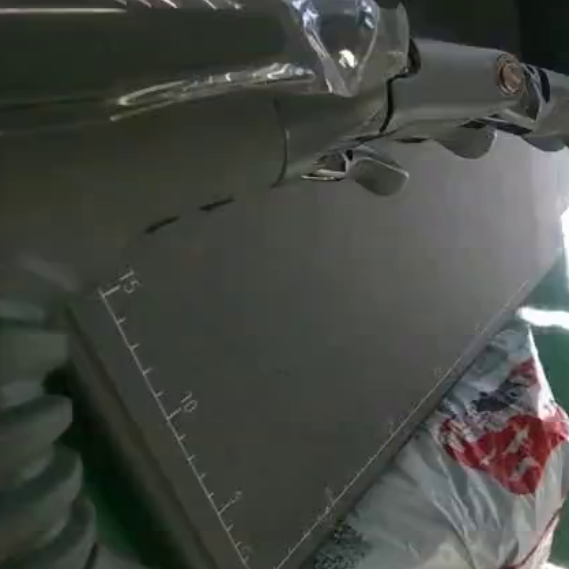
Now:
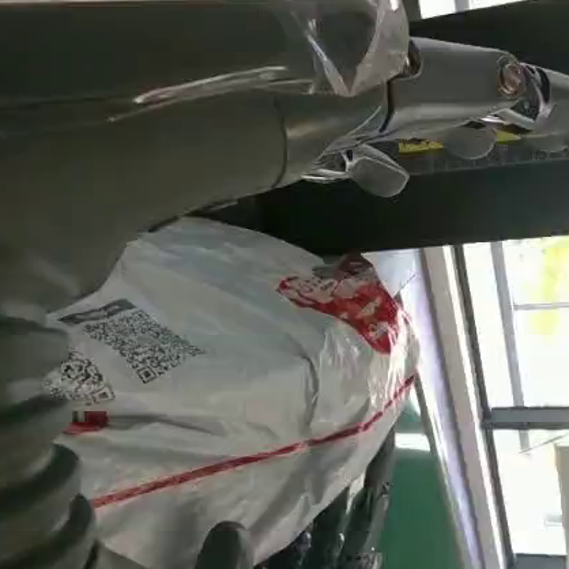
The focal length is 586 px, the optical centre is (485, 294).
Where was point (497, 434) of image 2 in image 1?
out of view
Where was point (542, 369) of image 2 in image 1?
out of view
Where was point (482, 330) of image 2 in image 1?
out of view
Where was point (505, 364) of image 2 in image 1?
out of view
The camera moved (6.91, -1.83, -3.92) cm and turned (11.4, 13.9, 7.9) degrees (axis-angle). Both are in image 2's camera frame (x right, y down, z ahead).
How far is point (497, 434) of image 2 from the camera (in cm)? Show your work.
Match in image 1: out of view, so can't triangulate
Estimated depth ≈ 280.1 cm
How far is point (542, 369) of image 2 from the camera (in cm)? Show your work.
Match in image 1: out of view, so can't triangulate
Estimated depth ≈ 259.5 cm
